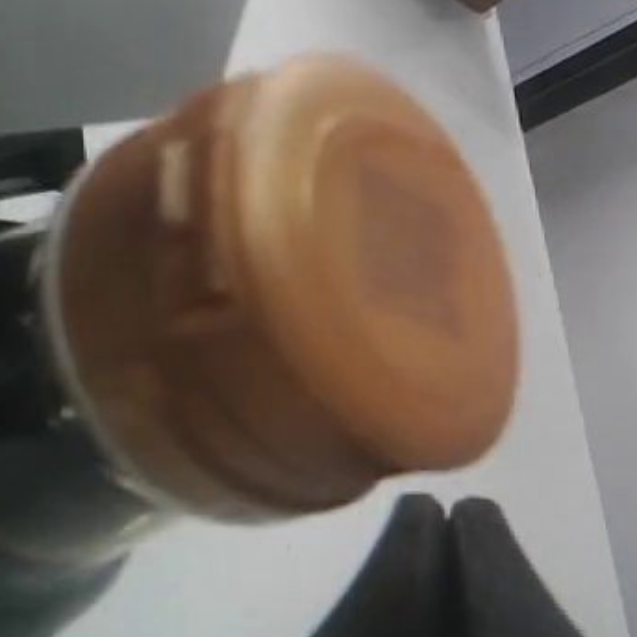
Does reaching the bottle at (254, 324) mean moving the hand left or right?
From the hand's current position, the bottle at (254, 324) is to the left.

